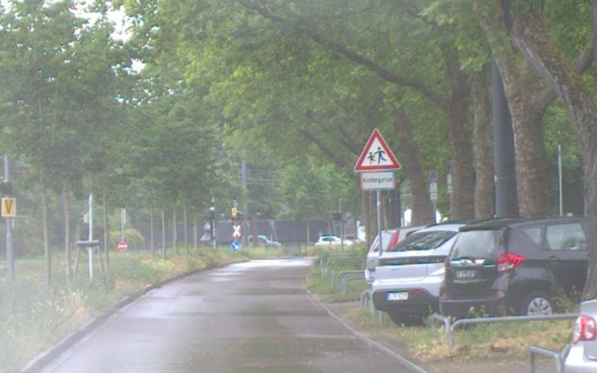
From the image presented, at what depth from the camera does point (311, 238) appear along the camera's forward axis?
47.2m

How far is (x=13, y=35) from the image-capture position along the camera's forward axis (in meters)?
48.3

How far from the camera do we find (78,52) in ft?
158

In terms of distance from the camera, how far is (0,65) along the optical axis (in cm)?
4833

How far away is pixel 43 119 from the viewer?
47364mm

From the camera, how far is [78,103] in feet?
158

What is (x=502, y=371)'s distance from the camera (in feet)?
90.3
